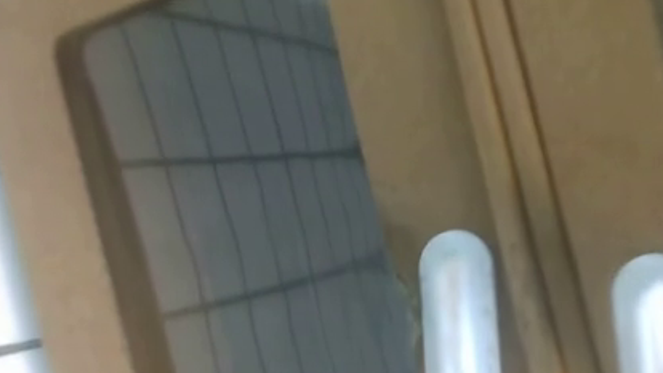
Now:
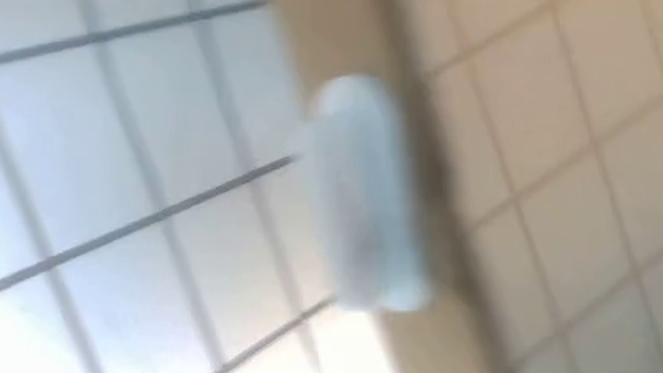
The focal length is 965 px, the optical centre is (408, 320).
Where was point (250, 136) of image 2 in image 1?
out of view
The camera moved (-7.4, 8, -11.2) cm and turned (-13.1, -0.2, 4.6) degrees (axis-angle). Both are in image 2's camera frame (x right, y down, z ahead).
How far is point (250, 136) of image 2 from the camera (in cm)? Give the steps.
Same point in image 1: out of view, so can't triangulate
Estimated depth ~ 32.9 cm
